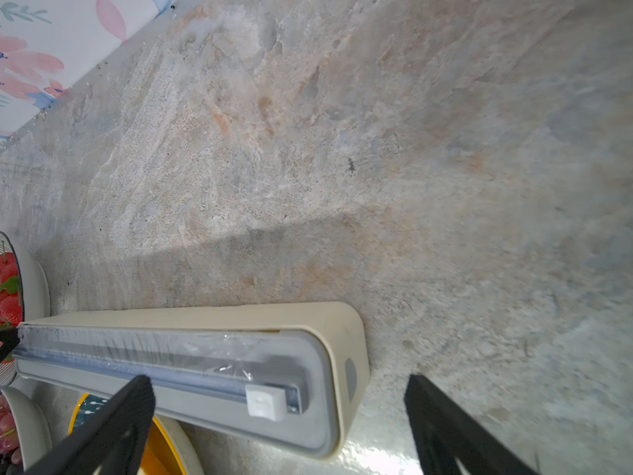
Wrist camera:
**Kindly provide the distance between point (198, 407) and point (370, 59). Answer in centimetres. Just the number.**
21.4

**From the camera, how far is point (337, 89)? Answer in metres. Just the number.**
0.176

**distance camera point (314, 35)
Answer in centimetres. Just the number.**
18.2

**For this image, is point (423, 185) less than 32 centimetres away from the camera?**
yes

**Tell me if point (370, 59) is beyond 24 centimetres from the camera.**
no

